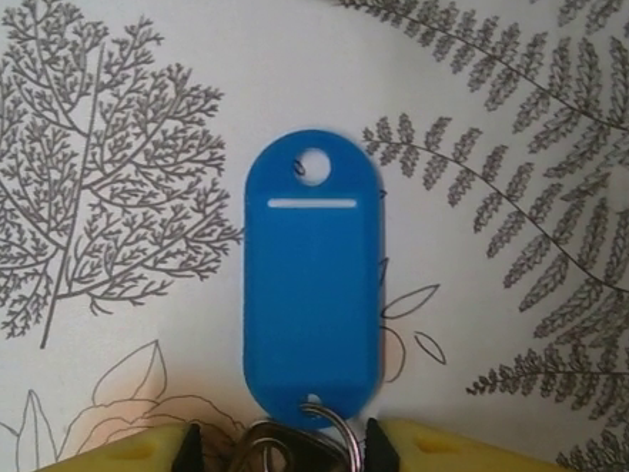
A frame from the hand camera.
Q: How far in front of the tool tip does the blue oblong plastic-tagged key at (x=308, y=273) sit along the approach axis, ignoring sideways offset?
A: 0.4 in
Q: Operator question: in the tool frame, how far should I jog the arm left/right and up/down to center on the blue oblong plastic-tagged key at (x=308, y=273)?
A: right 0.2 in, up 1.1 in
